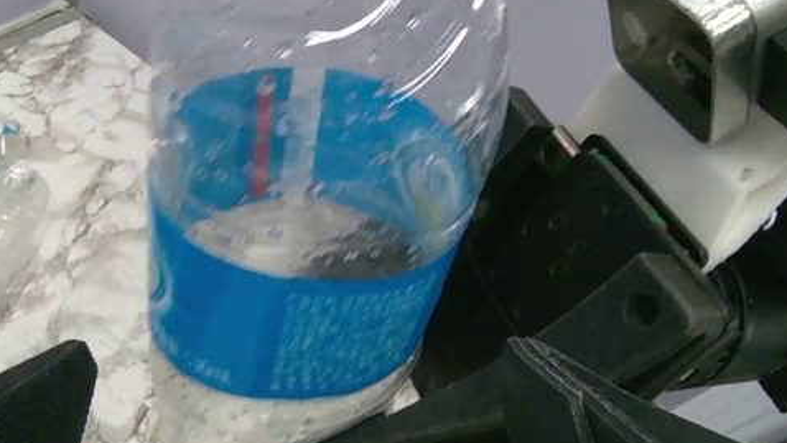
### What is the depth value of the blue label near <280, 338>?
Close to 12.3 cm.

